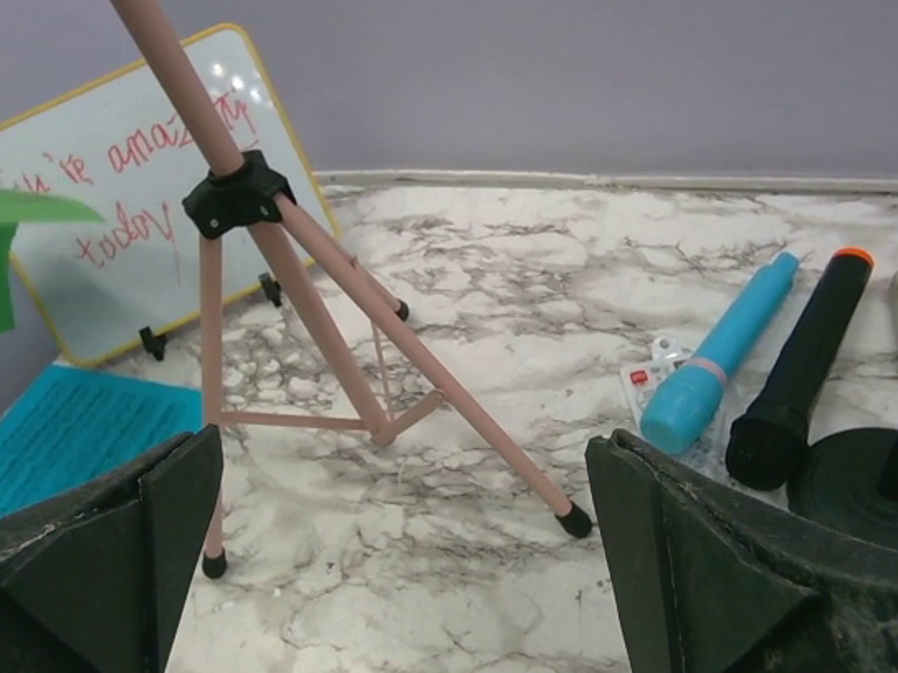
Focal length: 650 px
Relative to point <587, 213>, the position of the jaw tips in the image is lower.
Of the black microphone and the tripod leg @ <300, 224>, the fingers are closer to the tripod leg.
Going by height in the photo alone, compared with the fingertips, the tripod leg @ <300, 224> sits higher.
